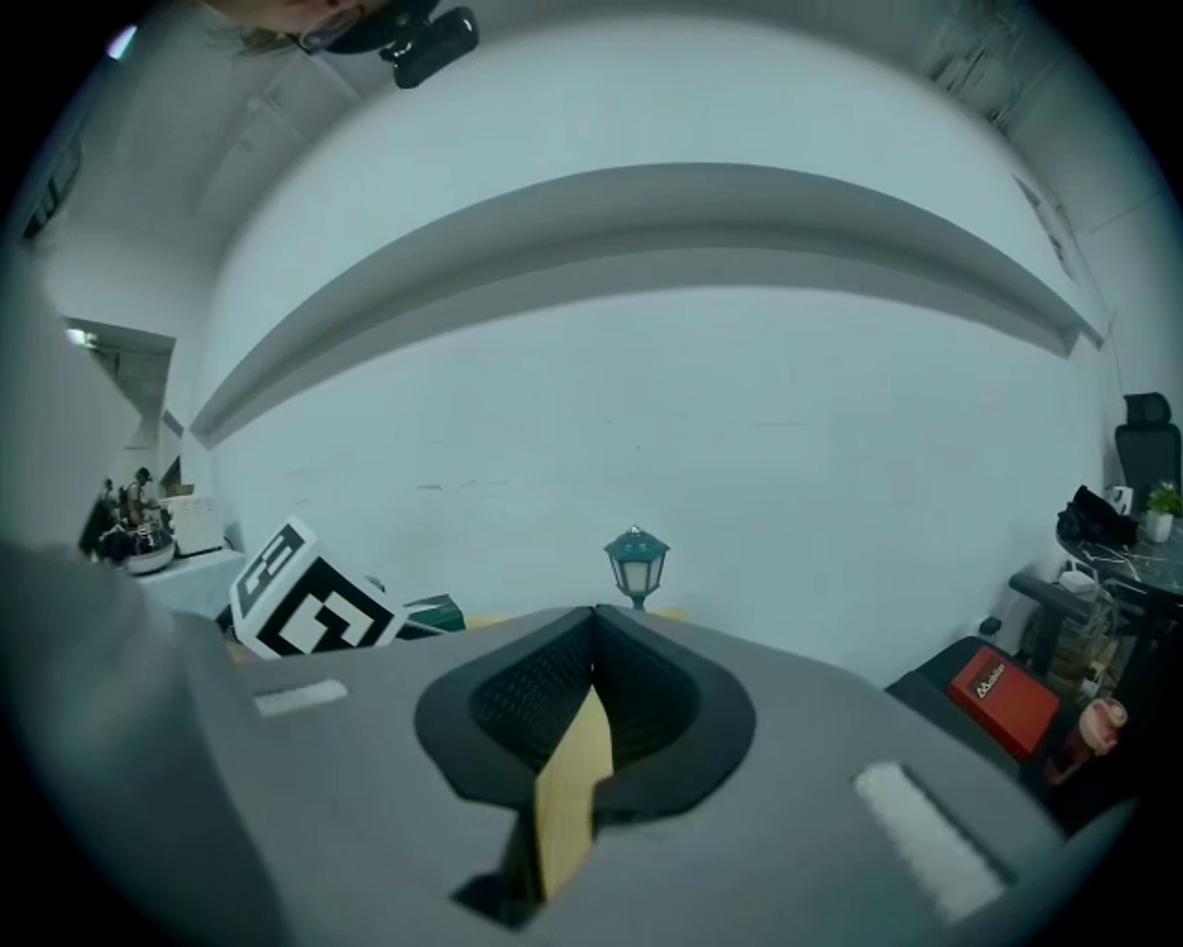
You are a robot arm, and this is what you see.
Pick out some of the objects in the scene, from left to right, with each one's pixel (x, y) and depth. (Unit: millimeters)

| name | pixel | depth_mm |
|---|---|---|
| dark green object | [440, 613] | 343 |
| teal lantern | [636, 557] | 311 |

